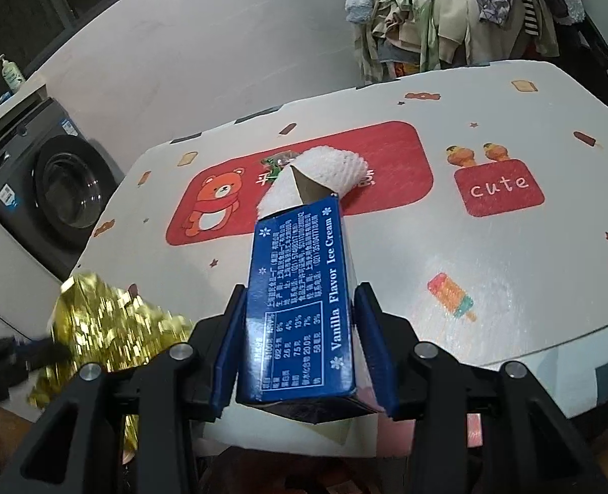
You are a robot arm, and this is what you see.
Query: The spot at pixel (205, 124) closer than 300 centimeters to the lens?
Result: yep
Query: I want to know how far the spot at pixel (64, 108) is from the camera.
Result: 98.9 centimeters
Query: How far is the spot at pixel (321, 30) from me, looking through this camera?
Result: 98.7 centimeters
